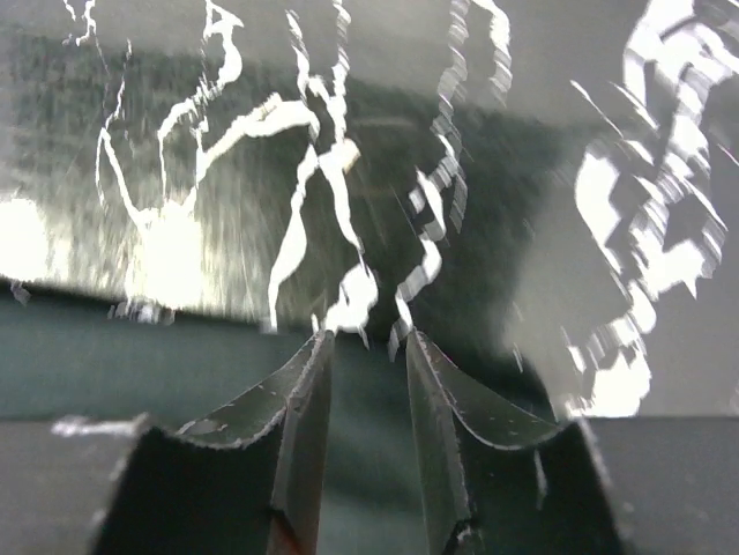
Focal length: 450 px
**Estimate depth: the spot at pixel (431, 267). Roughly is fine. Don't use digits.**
Sixteen centimetres.

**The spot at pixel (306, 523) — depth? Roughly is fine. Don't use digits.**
Nine centimetres.

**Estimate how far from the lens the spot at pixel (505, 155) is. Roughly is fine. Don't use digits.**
Fifteen centimetres.

